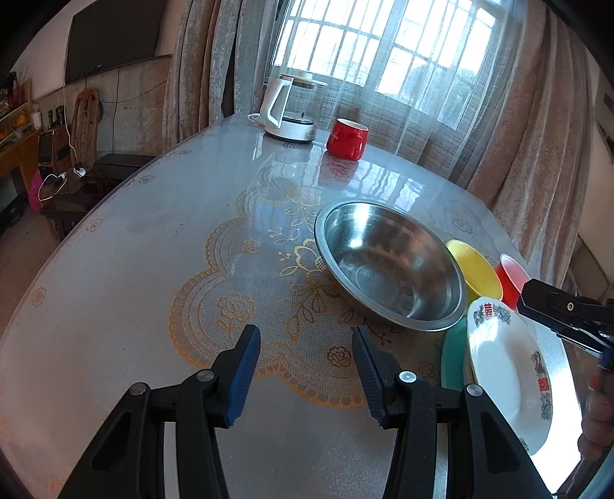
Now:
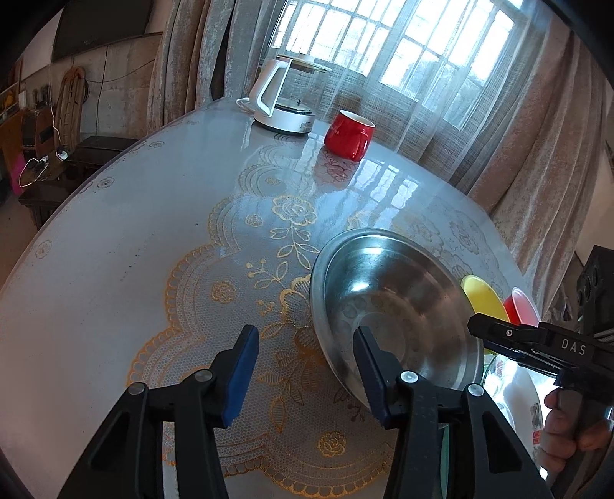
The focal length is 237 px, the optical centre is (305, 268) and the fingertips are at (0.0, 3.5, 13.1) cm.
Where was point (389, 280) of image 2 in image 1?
[381, 240]
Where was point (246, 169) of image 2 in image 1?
[262, 169]
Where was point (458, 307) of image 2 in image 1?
[443, 259]
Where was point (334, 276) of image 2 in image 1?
[332, 234]
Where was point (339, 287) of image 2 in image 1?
[338, 243]
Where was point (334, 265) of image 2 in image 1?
[330, 225]
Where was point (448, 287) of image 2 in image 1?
[433, 246]
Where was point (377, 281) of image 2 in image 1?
[370, 241]
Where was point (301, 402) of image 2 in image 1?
[312, 321]
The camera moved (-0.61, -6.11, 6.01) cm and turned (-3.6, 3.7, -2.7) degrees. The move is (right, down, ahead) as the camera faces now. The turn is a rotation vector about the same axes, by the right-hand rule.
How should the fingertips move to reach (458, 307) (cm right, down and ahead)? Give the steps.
Match in image 1: (443, 259)
Lens distortion: too large to triangulate
Estimated depth ≈ 19.8 cm
Right of the camera ≈ 15.4 cm
Down from the camera ≈ 4.0 cm
From the fingertips = (right, down, depth) - fingertips = (15.4, 4.0, 19.8) - (0.0, 3.5, 13.1) = (15.4, 0.5, 6.7) cm
Would the fingertips close on that exact spot? no
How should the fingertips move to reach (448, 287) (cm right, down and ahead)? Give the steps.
Match in image 1: (433, 246)
Lens distortion: too large to triangulate
Estimated depth ≈ 20.9 cm
Right of the camera ≈ 14.6 cm
Down from the camera ≈ 2.0 cm
From the fingertips = (right, down, depth) - fingertips = (14.6, 2.0, 20.9) - (0.0, 3.5, 13.1) = (14.6, -1.5, 7.8) cm
Would the fingertips close on that exact spot? no
